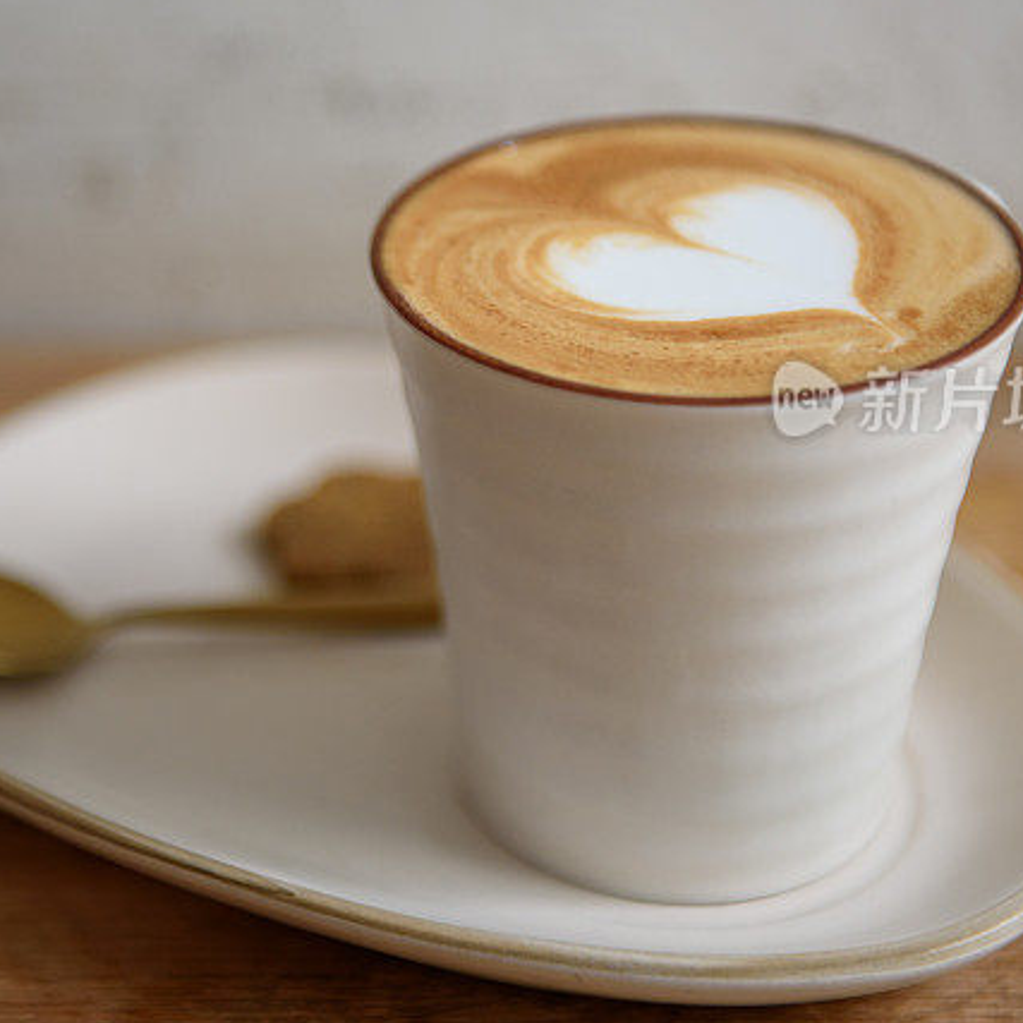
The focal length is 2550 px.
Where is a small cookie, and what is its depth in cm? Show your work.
Position in the image: (350, 530)
Opposite edges: (259, 540), (425, 523)
Size in the image = √((425 - 259)² + (540 - 523)²) = 167 px
True size ≈ 2.7 cm
Depth = focal length · true size / size in the image = 2550 · 2.7 / 167 = 41.2 cm
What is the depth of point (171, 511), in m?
0.428
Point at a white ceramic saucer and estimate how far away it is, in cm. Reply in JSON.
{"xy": [372, 715], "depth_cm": 37.1}
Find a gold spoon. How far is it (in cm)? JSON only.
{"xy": [61, 636], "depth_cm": 38.4}
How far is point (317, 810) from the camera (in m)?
0.349
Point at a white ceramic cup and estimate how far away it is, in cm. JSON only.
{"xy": [683, 614], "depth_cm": 30.8}
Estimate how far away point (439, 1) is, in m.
0.459
